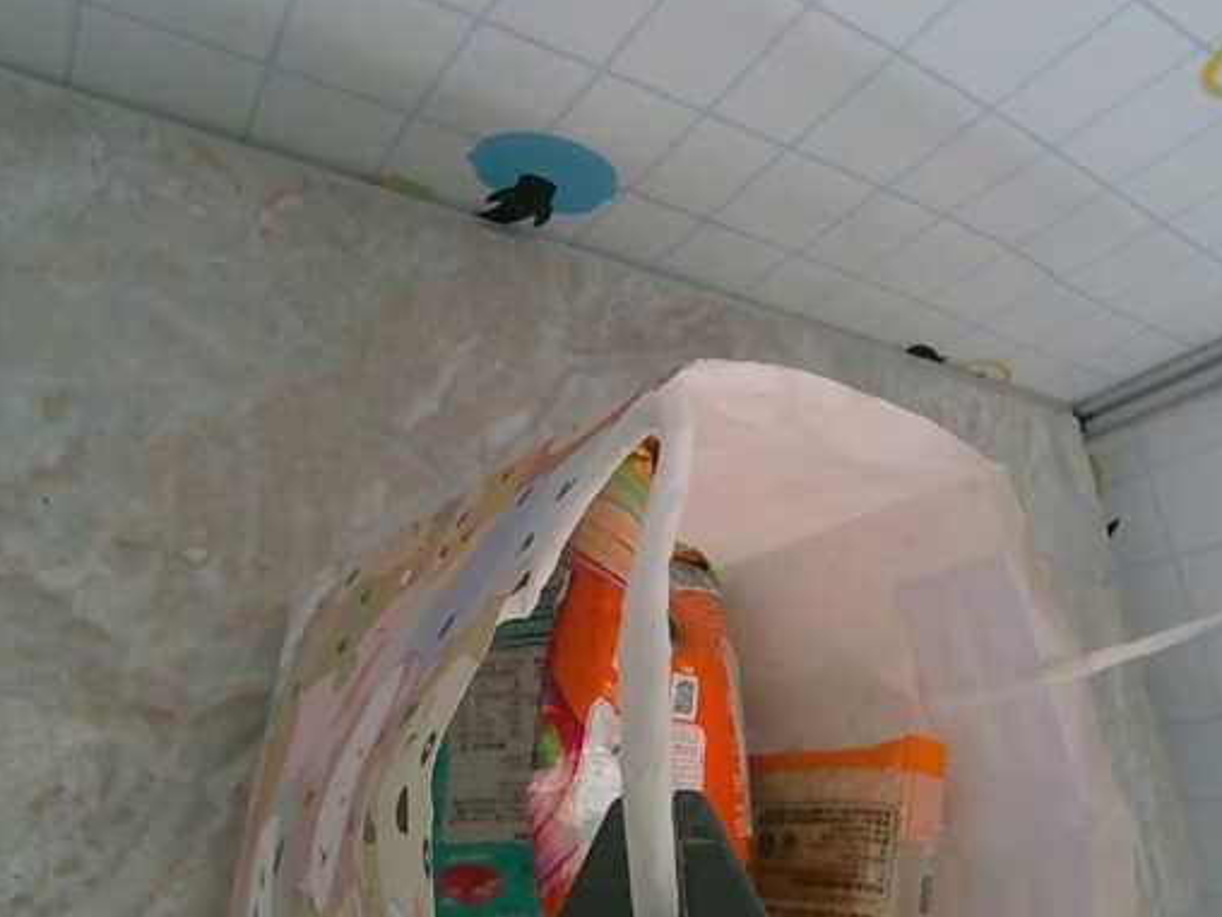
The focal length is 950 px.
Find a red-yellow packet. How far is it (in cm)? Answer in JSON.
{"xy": [850, 819], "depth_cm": 28.1}
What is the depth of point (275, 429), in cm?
42.7
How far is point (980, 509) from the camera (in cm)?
26.4
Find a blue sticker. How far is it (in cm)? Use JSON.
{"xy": [540, 174], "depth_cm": 54.1}
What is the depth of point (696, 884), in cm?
7.3
